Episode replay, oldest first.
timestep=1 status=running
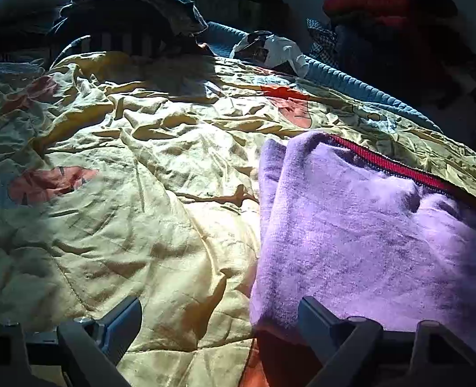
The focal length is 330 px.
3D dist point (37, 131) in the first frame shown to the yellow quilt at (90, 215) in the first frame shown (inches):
5.8
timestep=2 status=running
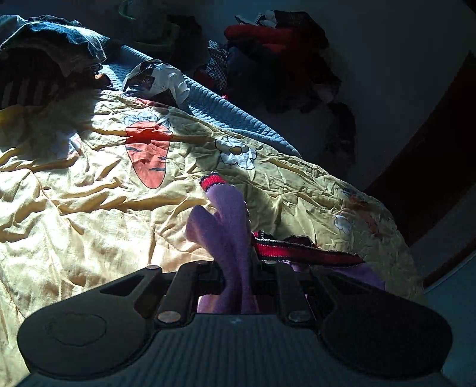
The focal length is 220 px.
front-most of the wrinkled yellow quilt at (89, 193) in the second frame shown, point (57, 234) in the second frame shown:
point (57, 234) in the second frame shown
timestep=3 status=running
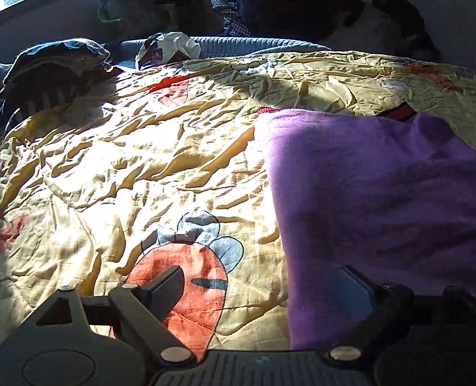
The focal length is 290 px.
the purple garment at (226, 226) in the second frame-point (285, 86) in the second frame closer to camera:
purple garment at (226, 226) in the second frame
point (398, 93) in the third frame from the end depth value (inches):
53.1
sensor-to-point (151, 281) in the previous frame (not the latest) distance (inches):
3.1
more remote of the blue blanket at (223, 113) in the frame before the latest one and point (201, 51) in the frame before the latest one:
point (201, 51) in the frame before the latest one
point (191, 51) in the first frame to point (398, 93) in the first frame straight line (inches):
42.9
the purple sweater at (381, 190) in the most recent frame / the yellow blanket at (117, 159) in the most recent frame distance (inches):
12.3
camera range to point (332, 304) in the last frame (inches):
6.6
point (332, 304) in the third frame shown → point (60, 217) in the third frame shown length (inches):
12.0
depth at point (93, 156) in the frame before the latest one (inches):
11.1
